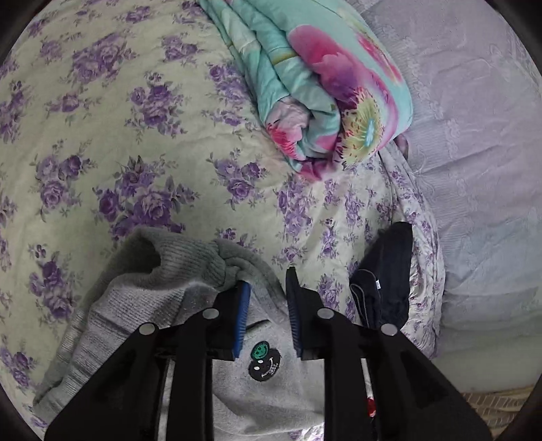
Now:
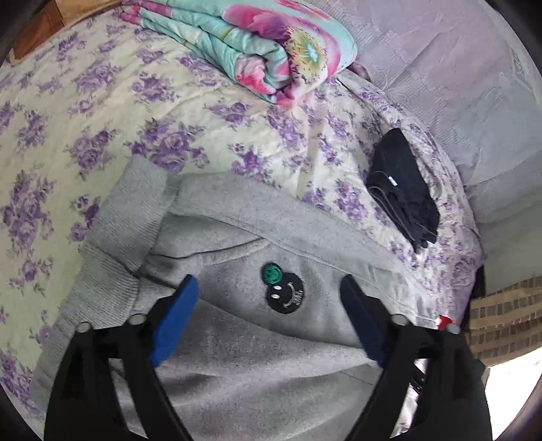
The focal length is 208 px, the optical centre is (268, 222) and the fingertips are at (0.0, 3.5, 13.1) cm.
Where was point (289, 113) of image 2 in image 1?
[308, 190]
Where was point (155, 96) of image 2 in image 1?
[155, 120]
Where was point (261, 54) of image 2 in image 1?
[310, 109]
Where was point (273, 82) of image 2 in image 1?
[307, 148]
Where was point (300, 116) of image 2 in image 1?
[318, 194]
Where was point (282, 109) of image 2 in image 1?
[302, 182]
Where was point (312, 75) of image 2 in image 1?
[355, 161]
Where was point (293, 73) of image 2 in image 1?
[335, 153]
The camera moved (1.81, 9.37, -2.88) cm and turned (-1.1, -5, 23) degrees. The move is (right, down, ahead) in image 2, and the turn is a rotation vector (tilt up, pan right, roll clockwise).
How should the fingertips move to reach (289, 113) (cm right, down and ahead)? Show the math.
In image 1: (308, 190)
Lens distortion: too large to triangulate
Depth by eye ≈ 27.1 cm
Right of the camera ≈ 3.1 cm
Down from the camera ≈ -15.8 cm
Offset = (right, down, depth) - fingertips = (3.1, -15.8, 27.1) - (0.0, 3.5, 13.1) = (3.1, -19.3, 14.0) cm
Between the fingers? no
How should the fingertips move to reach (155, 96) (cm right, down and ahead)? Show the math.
In image 1: (155, 120)
Lens distortion: too large to triangulate
Depth by eye ≈ 17.3 cm
Right of the camera ≈ -12.4 cm
Down from the camera ≈ -13.9 cm
Offset = (right, down, depth) - fingertips = (-12.4, -13.9, 17.3) - (0.0, 3.5, 13.1) = (-12.4, -17.4, 4.2) cm
Between the fingers? no
